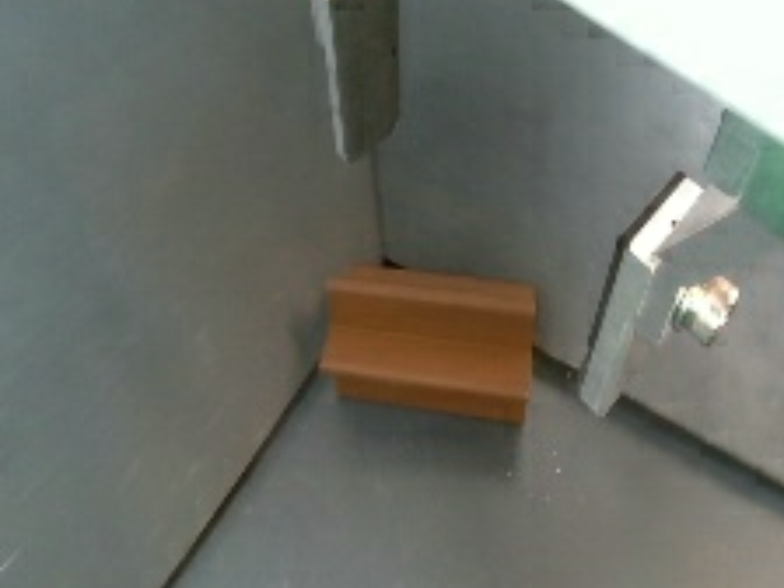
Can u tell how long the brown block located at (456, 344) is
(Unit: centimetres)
Approximately 9.7 cm
